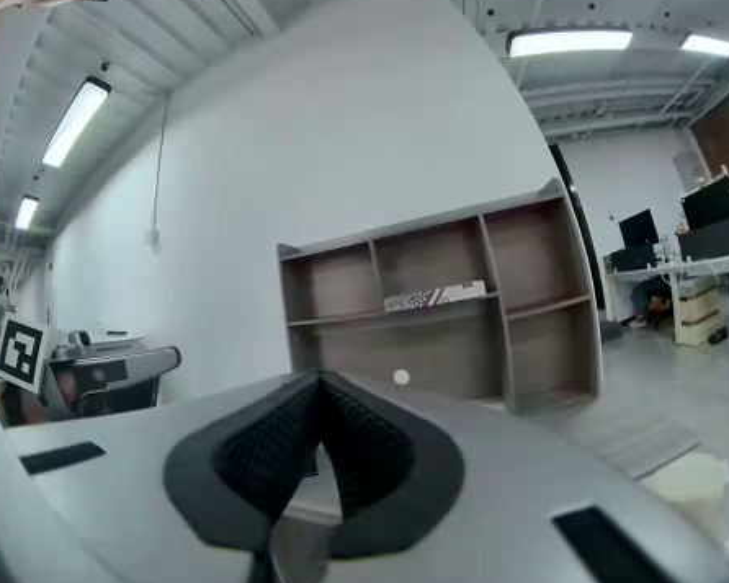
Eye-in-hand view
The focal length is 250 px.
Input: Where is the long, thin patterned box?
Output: It is on the upper middle shelf of the wooden shelving unit.
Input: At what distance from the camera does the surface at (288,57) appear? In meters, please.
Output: 0.943 m
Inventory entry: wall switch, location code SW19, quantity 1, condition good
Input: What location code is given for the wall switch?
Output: The location code for the wall switch is SW19.
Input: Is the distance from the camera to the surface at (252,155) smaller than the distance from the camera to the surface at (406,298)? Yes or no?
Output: no
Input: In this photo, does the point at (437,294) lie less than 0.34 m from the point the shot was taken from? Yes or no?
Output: no
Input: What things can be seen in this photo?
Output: There is a shelving unit, a long patterned box, a black-and-white square marker, ceiling lights, monitors, a desk and a black gripper.
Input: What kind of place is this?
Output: An indoor office or workshop space
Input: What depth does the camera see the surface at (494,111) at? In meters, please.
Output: 0.727 m
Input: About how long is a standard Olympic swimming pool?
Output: 50 metres
